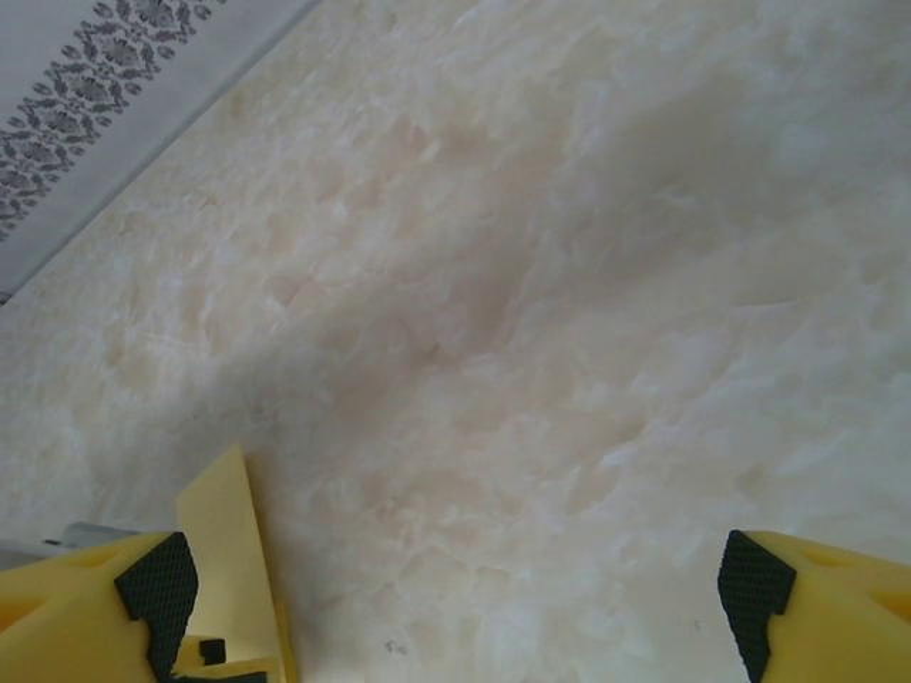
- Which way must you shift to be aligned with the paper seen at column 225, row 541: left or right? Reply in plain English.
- Pretty sure it's left.
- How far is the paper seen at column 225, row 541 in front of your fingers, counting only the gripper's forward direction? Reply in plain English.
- About 213 millimeters, forward only.
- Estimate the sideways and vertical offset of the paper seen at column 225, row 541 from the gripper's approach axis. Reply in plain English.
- Move 155 millimeters to the left and 208 millimeters down.
